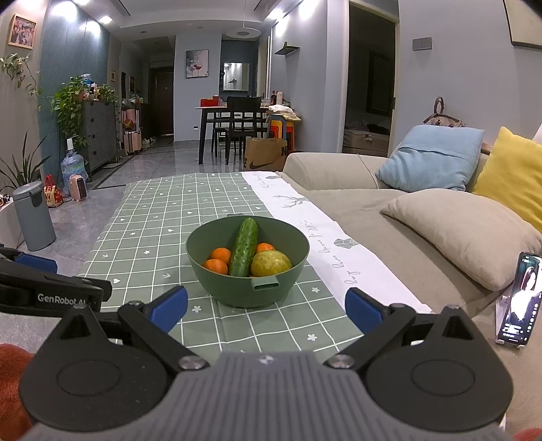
Measured from the camera, the point at 291,84 is 10.0 ft away.
The distance between the camera and the point at 313,99 comes out to 8.3 ft.
The point at 181,168 is at a depth of 9.6 ft.
The camera is separated from the point at 147,31 by 10.6 ft.
The point at 159,82 lies at roughly 15.5 ft from the camera.
Between the point at 433,49 and the point at 125,261, the greater distance from the camera belongs to the point at 433,49.
The distance from the point at 433,49 to the point at 159,82 is 18.3 ft.
